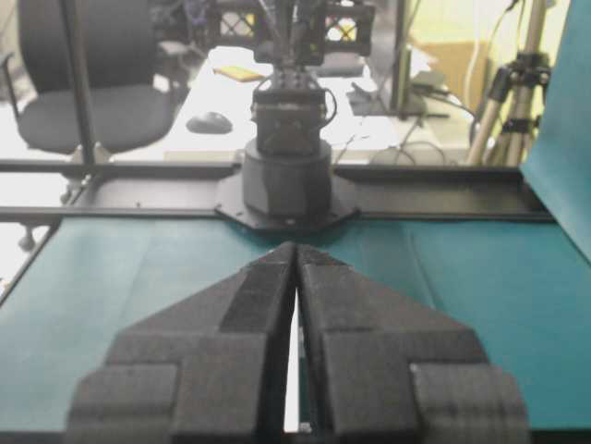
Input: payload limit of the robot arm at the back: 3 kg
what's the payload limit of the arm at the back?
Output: 3 kg
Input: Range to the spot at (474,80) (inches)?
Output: 95.8 inches
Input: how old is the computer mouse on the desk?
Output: Can't tell from the photo
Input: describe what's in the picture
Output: A gripper's dark fingers reach over a teal-covered work surface, with a dark robot arm mounted at the far side and a desk, a mouse, an office chair and a tripod behind it.
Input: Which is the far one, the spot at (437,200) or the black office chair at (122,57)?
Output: The black office chair at (122,57)
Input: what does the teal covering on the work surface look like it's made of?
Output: Looks like fabric
